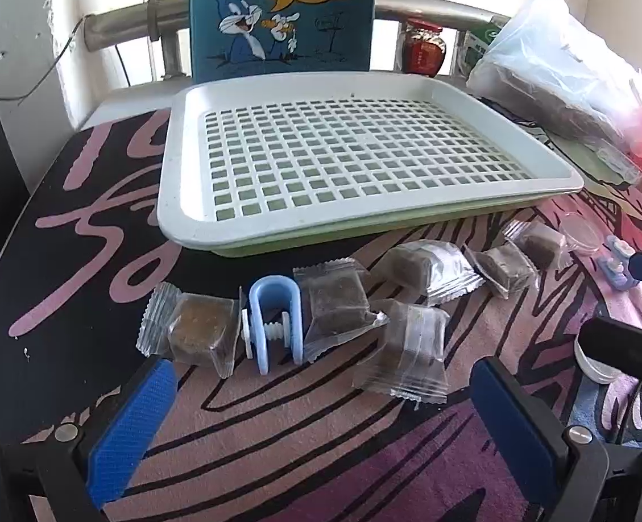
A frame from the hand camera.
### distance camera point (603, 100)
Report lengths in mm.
about 346 mm

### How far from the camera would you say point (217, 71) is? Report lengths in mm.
about 408 mm

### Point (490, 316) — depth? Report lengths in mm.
about 172 mm

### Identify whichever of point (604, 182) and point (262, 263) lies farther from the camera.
point (604, 182)

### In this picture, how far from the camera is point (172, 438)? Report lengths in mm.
about 119 mm

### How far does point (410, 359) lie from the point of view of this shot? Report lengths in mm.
about 136 mm

